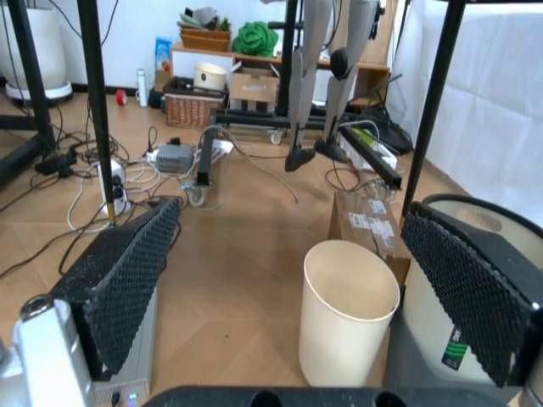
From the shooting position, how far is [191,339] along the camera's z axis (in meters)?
0.790

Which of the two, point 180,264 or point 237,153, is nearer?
point 180,264

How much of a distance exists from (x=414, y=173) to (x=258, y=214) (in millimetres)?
666

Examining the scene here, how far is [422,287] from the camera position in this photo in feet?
1.751

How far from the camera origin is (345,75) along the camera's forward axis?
1.282 metres

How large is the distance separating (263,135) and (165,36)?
1106 mm

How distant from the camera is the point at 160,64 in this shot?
216.6 centimetres

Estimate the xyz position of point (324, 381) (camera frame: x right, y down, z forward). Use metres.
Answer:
(0.133, 0.318, 0.660)

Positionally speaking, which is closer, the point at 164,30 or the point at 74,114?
the point at 74,114

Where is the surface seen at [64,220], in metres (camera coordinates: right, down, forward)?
(-0.825, 0.043, 1.098)

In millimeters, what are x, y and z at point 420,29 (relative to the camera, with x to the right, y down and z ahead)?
(1069, -937, 1923)

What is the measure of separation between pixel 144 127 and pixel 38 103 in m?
0.608

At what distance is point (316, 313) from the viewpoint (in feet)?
2.031

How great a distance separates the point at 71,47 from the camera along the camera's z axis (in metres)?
2.217

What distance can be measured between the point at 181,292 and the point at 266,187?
2.309 ft

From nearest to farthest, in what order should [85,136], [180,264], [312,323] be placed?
[312,323] < [180,264] < [85,136]

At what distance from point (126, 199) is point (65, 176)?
0.429 m

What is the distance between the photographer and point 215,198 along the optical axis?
1.349m

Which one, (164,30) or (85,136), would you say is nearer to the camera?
(85,136)

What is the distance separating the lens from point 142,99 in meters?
2.236

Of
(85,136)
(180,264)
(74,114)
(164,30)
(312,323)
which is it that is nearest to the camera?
(312,323)

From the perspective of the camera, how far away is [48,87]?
1.977 meters

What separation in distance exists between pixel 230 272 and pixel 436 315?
66.9 centimetres
